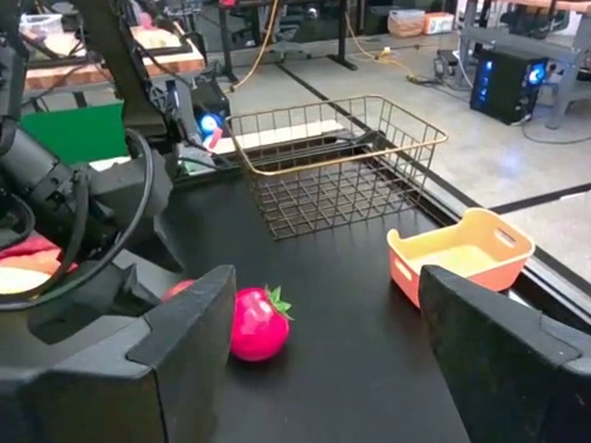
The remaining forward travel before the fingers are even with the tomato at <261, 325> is 21.5 centimeters.
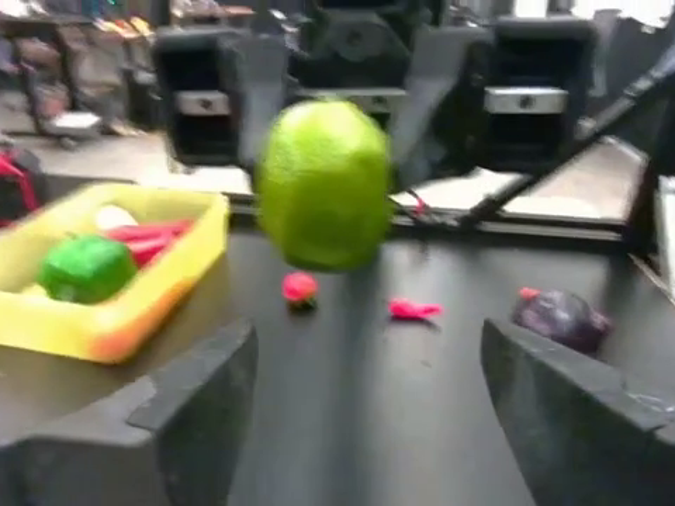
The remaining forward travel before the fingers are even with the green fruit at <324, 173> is 2.8 centimeters.
